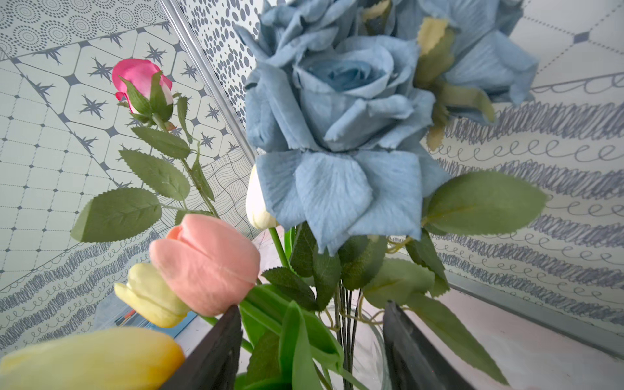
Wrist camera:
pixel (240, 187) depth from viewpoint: 72.0 cm
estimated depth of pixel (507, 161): 23.0 cm
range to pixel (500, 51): 10.0 cm
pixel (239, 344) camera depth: 9.2 cm
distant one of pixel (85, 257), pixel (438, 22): pixel (85, 257)
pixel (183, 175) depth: 19.7 cm
